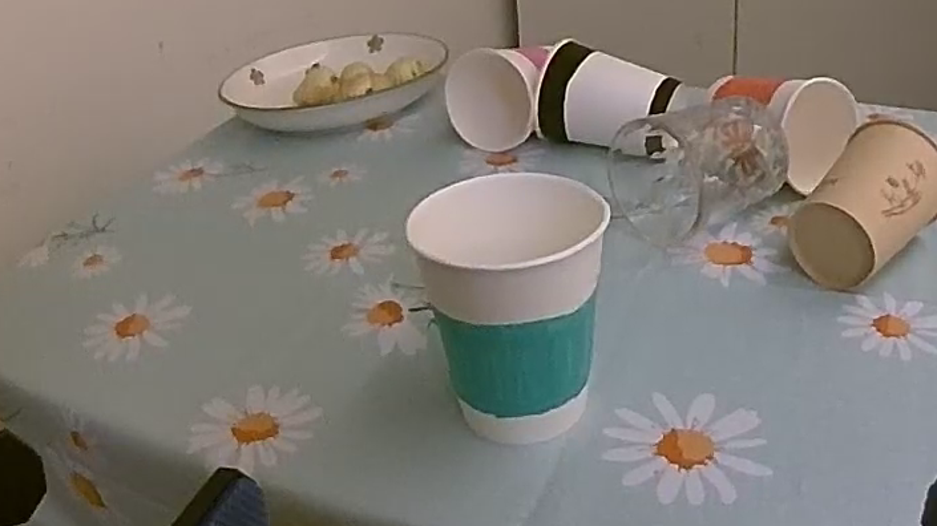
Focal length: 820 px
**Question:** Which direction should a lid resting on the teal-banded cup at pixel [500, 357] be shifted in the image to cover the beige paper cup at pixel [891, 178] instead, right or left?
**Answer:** Right.

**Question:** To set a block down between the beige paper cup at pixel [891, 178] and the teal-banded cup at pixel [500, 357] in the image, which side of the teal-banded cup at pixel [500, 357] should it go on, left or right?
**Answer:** Right.

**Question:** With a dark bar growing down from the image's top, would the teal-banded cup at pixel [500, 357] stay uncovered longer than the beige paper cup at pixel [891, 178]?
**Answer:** Yes.

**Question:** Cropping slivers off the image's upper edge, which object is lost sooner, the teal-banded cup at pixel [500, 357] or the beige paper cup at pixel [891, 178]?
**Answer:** The beige paper cup.

